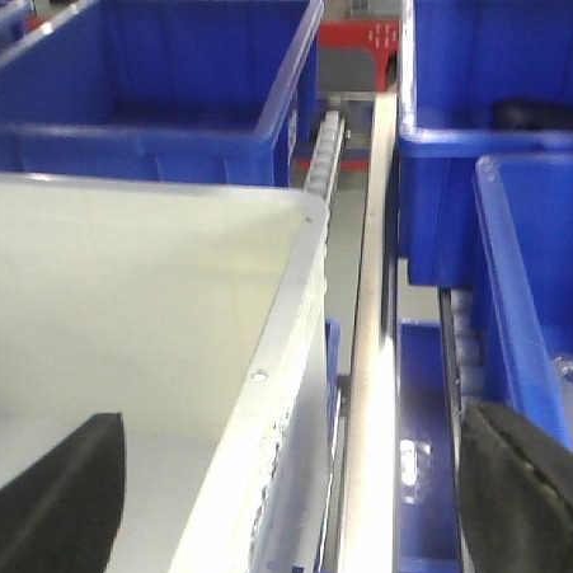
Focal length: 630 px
(1) I need to know whether the bin near (x=84, y=291) is less than 200 millimetres from the hand's fingertips.
[A] Yes [B] No
Solution: [B] No
